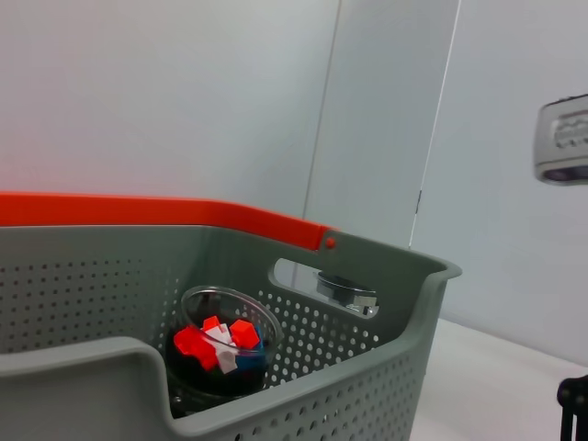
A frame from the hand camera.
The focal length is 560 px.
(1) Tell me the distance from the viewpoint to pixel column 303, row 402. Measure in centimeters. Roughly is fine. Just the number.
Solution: 25
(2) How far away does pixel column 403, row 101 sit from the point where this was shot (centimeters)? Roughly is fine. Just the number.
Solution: 84
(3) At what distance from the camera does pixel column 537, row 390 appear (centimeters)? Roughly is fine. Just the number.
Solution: 70
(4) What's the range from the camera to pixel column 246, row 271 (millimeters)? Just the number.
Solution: 517
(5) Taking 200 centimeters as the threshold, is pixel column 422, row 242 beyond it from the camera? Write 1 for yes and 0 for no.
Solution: 0
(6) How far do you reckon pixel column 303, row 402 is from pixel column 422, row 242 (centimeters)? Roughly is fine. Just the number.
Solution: 78
